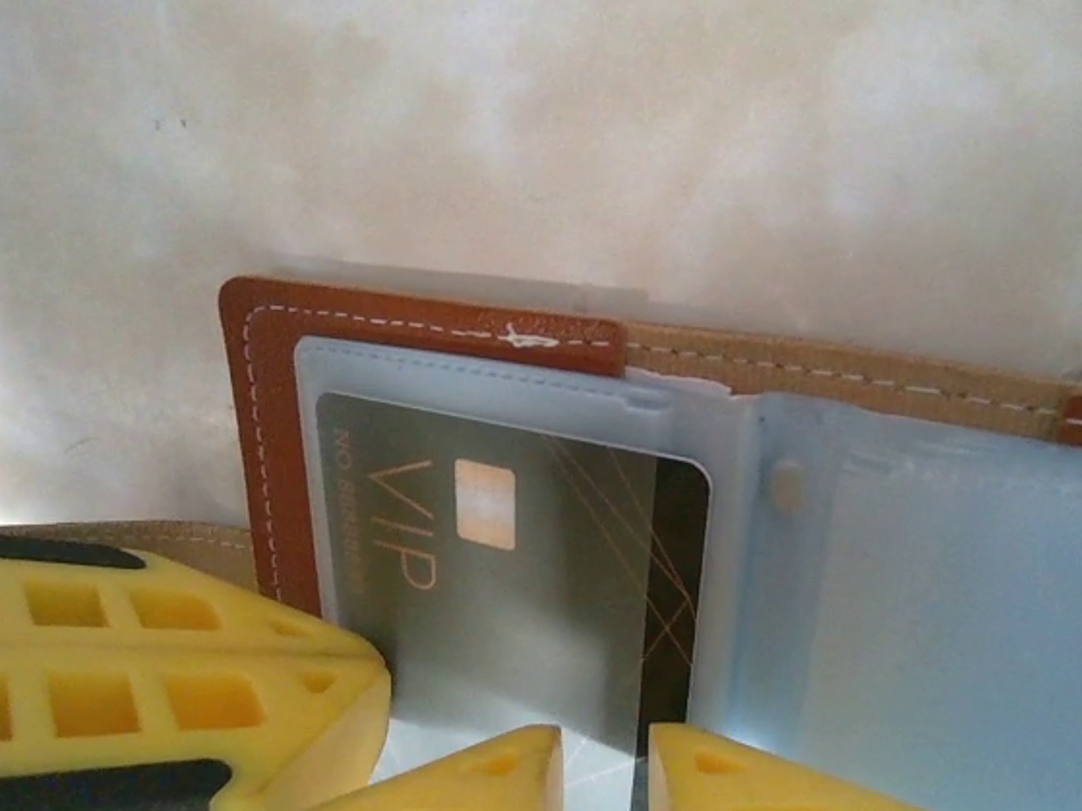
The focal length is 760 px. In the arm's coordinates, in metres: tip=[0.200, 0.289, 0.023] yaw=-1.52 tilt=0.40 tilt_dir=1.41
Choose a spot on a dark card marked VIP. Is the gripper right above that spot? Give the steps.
Dark card marked VIP: pixel (544, 581)
Going straight down, the gripper lands at: (632, 715)
Error right in the image ≈ -0.012 m
Error up in the image ≈ 0.019 m
Image right, in the arm's axes = (cos(yaw), sin(yaw)) = (cos(-1.52), sin(-1.52)) = (0.051, -0.999)
Image up, in the arm's axes = (-sin(yaw), cos(yaw)) = (0.999, 0.051)
Move = error right · image right + error up · image up = -0.012 · (0.051, -0.999) + 0.019 · (0.999, 0.051) = (0.018, 0.013) m
Goal = tip + move = (0.200, 0.289) + (0.018, 0.013) = (0.218, 0.302) m
Distance to move = √(0.018² + 0.013²) = 0.022 m
Lined up (within 0.02 m)? 0.022 ≥ 0.02, so no
